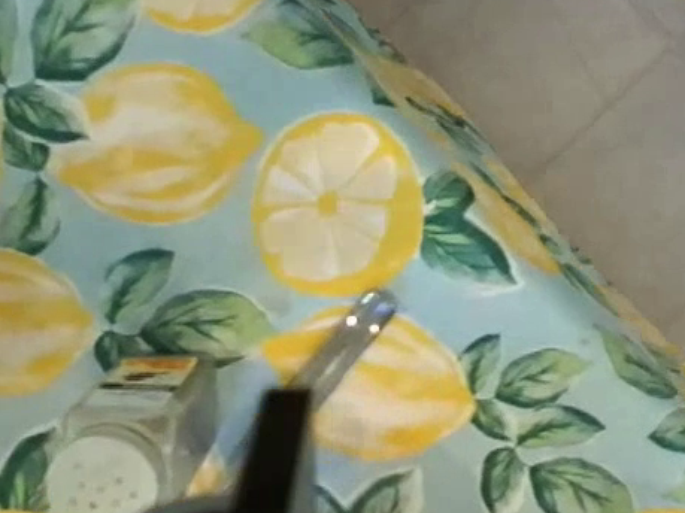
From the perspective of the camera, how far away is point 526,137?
1196 millimetres

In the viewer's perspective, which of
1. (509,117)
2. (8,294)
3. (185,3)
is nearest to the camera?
(185,3)

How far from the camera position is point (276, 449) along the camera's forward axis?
136 millimetres

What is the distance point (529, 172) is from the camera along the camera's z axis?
120.3 cm

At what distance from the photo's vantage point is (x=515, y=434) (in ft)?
1.571

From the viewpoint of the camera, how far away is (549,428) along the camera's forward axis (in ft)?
1.564

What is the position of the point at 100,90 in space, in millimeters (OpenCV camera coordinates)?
(-100, -69, 467)

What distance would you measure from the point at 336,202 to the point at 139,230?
0.280ft

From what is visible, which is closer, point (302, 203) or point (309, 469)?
point (309, 469)

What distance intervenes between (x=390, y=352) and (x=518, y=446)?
2.81 inches

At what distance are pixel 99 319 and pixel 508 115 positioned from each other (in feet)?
2.578

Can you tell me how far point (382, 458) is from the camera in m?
0.486

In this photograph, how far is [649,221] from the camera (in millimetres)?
1203

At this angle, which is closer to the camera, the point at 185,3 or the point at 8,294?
the point at 185,3

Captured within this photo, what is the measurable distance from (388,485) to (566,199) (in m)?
0.771

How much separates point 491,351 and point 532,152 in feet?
2.480

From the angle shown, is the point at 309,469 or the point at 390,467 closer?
the point at 309,469

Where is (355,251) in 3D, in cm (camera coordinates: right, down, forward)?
(0.6, -0.2, 46.9)

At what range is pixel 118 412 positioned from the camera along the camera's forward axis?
0.406m

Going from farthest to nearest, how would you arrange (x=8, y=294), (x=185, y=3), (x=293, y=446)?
(x=8, y=294), (x=185, y=3), (x=293, y=446)

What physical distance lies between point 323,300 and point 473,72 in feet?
2.493

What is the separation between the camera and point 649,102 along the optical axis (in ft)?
3.867

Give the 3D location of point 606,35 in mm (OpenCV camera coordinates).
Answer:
(284, -237, 1169)
